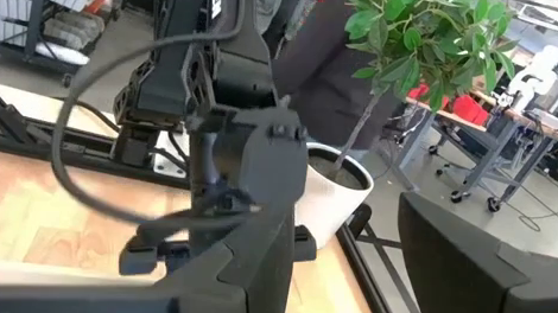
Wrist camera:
If you measured from the camera, would pixel (x=495, y=223) or pixel (x=350, y=248) be closer?

pixel (x=350, y=248)

how far is pixel (x=350, y=248) from pixel (x=38, y=127) in real life
I need it in cm. A rough figure will do. Number only.

50

Compared with pixel (x=467, y=276), is pixel (x=38, y=127) closer to the camera? (yes/no)

no

Can you measure pixel (x=495, y=223) to pixel (x=166, y=183)? I need it in cm. A rough figure will do. Number only.

359

